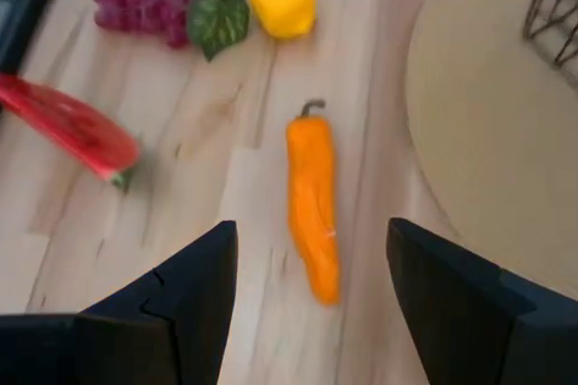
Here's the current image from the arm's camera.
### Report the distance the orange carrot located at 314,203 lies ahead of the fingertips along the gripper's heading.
13.7 centimetres

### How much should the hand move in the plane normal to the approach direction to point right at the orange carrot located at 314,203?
1.5 centimetres right; 5.3 centimetres down

